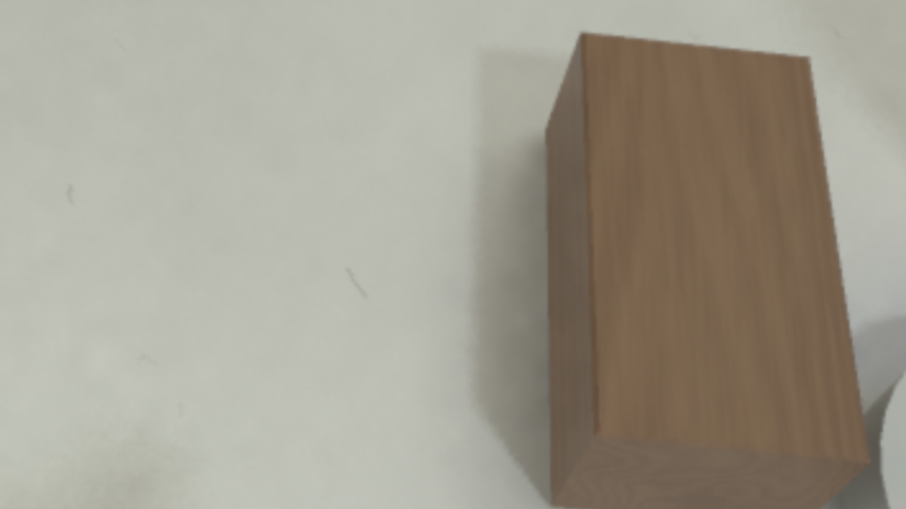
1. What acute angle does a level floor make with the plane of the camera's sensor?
30°
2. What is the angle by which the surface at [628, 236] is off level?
0°
